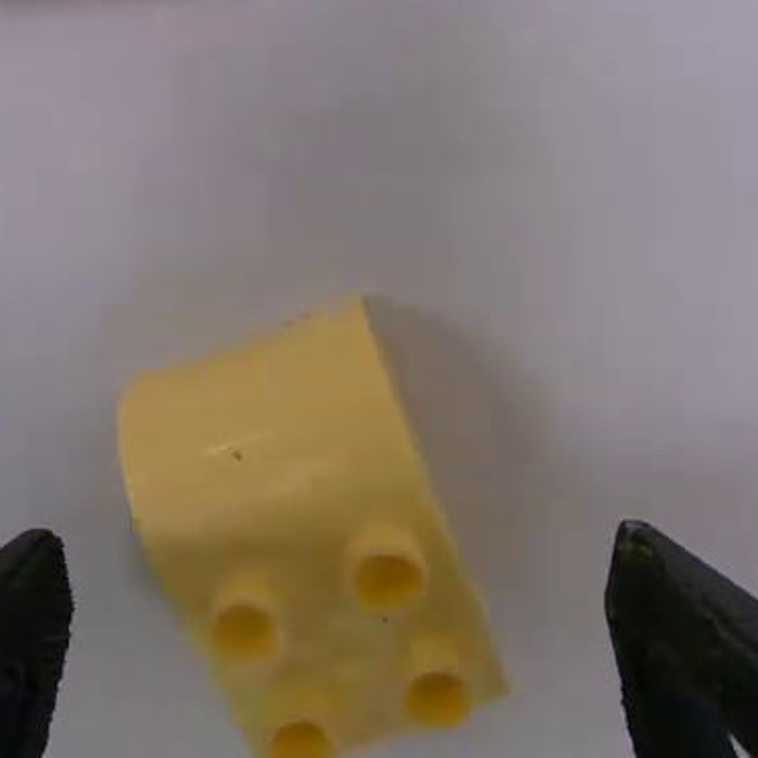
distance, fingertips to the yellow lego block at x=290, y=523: 1.9 centimeters
